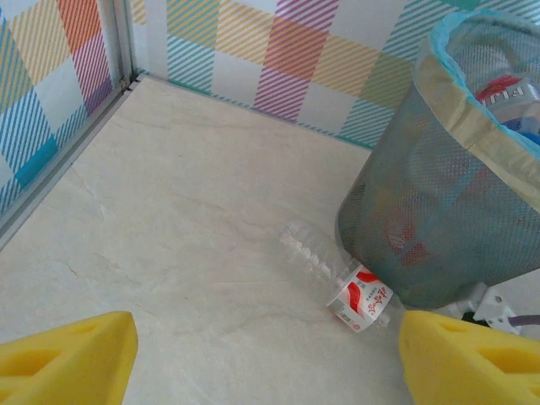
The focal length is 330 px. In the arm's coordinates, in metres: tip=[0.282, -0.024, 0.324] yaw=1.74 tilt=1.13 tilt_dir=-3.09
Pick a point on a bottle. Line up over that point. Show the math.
Bottle: pixel (351, 291)
Spot straight below the gripper: below the image
Gap right in the image ≈ 0.159 m
Gap up in the image ≈ 0.125 m
Image right, in the arm's axes = (cos(yaw), sin(yaw)) = (cos(1.74), sin(1.74)) = (-0.168, 0.986)
Image up, in the arm's axes = (-sin(yaw), cos(yaw)) = (-0.986, -0.168)
Move = gap right × image right + gap up × image up = 0.159 × (-0.168, 0.986) + 0.125 × (-0.986, -0.168) = (-0.150, 0.136) m
Goal = tip + move = (0.282, -0.024) + (-0.150, 0.136) = (0.132, 0.112) m
Distance to move = √((-0.150)² + 0.136²) = 0.202 m
Lined up before moving (within 0.02 m)? 0.202 ≥ 0.02, so no
